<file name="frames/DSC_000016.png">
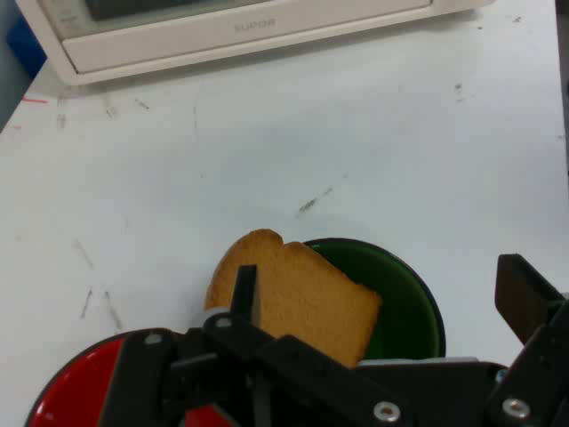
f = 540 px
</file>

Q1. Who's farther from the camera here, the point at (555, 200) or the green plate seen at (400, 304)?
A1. The more distant is the point at (555, 200).

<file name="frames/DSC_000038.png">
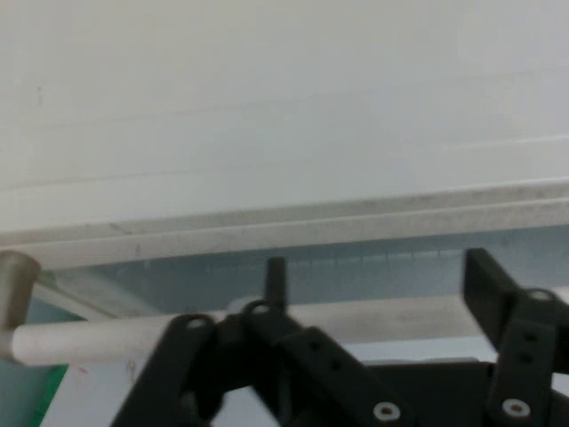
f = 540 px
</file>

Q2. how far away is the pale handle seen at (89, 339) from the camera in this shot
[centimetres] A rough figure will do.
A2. I'd estimate 24 cm.

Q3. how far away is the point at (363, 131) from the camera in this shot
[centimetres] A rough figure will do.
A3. Estimated at 25 cm.

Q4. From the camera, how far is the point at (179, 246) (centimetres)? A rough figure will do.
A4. That's 27 cm.

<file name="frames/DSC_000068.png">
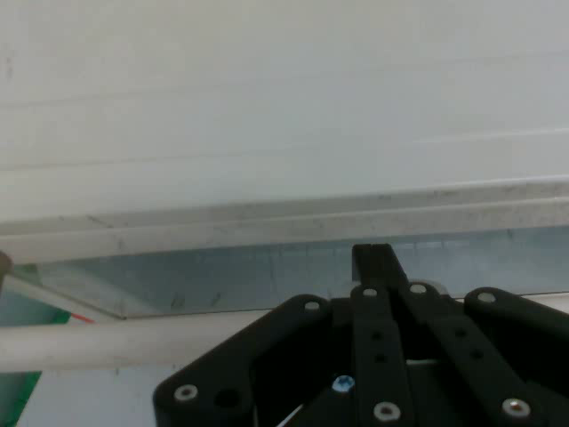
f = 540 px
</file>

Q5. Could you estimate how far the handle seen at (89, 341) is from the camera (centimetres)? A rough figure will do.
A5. It's about 22 cm away.

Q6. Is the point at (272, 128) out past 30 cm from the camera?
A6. Nope.

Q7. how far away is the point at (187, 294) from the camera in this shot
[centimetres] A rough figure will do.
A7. I'd estimate 51 cm.

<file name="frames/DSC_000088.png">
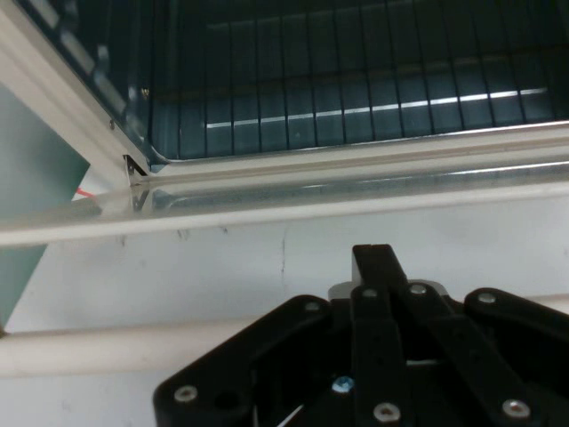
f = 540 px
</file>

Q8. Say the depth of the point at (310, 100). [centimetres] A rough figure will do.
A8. About 50 cm.

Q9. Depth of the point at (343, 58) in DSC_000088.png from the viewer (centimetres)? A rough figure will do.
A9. Roughly 51 cm.

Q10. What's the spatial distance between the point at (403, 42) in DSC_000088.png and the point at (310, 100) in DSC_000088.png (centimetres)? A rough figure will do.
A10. ~10 cm

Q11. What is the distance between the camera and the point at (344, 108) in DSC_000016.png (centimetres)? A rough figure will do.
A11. Estimated at 59 cm.

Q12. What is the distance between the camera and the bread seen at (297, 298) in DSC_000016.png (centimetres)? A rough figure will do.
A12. Somewhere near 41 cm.

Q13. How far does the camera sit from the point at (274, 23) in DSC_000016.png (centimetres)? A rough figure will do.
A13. It's roughly 59 cm from the lens.

